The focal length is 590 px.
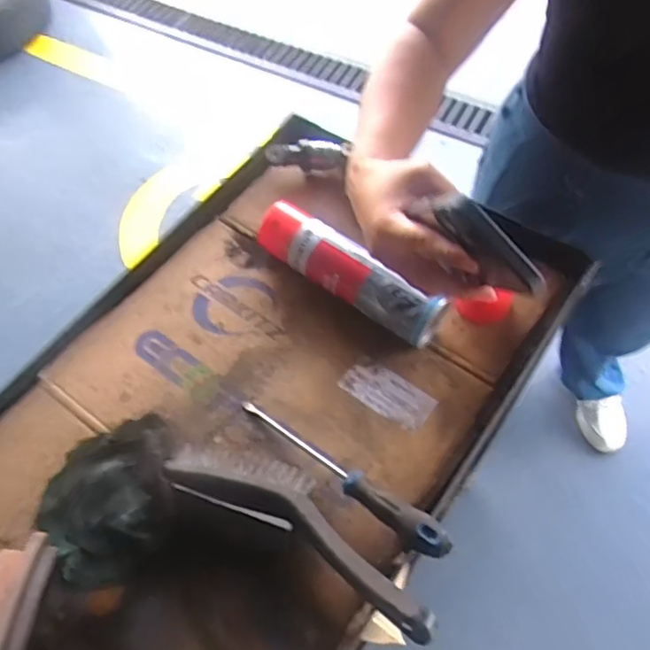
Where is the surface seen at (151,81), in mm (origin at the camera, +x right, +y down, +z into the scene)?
(-662, -934, 2241)

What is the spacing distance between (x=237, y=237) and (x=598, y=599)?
122.7 cm

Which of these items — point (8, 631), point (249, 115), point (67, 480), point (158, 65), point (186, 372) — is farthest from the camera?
point (158, 65)

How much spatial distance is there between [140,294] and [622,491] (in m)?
1.215

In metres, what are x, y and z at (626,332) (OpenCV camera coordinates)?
(0.556, 0.014, 1.080)

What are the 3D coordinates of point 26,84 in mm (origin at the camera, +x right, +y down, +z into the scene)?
(-1165, -937, 2283)

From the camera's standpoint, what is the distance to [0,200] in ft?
6.345

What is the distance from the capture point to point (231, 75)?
7.278ft

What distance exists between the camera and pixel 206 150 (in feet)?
6.447

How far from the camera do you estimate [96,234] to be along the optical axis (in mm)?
1861

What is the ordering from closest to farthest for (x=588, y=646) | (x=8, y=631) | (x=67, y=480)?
1. (x=8, y=631)
2. (x=67, y=480)
3. (x=588, y=646)

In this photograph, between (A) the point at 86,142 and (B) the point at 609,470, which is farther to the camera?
(A) the point at 86,142

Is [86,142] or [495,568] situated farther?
[86,142]

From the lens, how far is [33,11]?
2347mm

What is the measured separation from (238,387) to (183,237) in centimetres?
23.1

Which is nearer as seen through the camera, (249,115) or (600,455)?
(600,455)

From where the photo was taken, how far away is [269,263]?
2.426 feet

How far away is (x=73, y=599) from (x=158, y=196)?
1523 mm

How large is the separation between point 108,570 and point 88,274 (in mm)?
1411

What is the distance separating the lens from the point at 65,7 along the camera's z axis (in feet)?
7.842

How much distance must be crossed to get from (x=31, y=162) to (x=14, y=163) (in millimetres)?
55

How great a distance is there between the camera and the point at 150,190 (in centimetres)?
190.8

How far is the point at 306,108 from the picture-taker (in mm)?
2026
